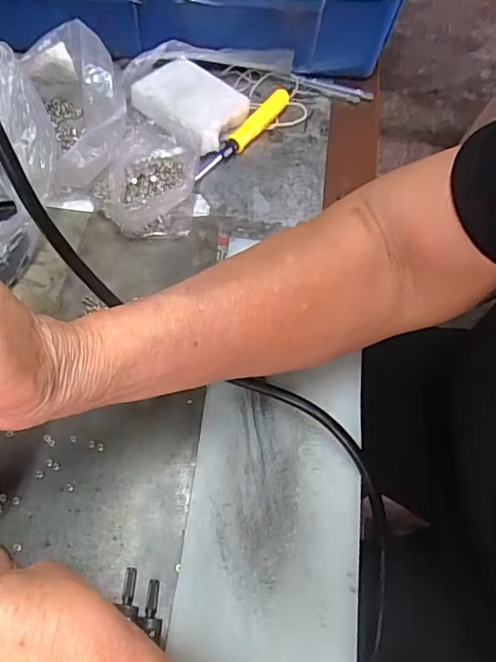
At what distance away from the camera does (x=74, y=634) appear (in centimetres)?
20.5

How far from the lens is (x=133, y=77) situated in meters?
0.441

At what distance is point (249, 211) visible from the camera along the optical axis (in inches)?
16.15

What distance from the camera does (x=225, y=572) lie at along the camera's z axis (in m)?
0.273

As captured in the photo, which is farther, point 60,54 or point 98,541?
point 60,54

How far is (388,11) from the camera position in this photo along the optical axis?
42.1cm

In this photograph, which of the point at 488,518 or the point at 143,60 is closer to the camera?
the point at 488,518

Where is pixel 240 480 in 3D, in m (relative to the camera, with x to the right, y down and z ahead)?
(-0.006, 0.086, 0.298)

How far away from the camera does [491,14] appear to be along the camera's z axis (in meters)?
1.530

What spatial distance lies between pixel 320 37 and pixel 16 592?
0.441m

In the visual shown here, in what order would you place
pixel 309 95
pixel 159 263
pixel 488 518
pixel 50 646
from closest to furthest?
pixel 50 646 → pixel 488 518 → pixel 159 263 → pixel 309 95

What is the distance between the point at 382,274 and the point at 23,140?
0.266m

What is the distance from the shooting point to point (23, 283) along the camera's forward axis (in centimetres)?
36.4

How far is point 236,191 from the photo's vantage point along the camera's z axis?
1.383 feet

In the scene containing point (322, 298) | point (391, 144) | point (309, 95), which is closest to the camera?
point (322, 298)

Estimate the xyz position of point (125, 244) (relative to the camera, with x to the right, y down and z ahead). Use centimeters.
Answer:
(-9.3, -6.3, 38.6)

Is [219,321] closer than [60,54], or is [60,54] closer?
[219,321]

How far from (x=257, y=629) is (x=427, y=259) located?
202 mm

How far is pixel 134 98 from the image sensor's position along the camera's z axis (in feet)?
1.402

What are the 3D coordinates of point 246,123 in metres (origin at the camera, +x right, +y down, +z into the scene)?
(-0.005, -0.165, 0.441)

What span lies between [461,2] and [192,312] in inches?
64.64

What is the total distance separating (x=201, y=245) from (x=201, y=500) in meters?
0.188

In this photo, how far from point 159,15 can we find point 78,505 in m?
0.378
